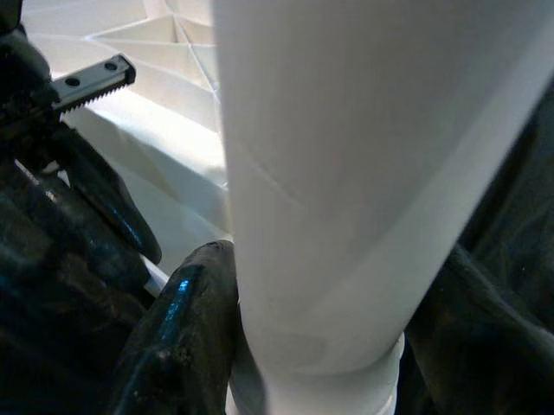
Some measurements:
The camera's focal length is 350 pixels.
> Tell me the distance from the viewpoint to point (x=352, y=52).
around 5.2 centimetres
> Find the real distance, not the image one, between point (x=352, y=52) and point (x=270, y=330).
around 5.1 centimetres
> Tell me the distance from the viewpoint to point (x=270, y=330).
around 6.7 centimetres
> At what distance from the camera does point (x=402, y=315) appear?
around 6.4 centimetres
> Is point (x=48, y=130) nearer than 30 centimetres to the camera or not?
yes
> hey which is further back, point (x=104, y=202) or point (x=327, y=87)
point (x=104, y=202)
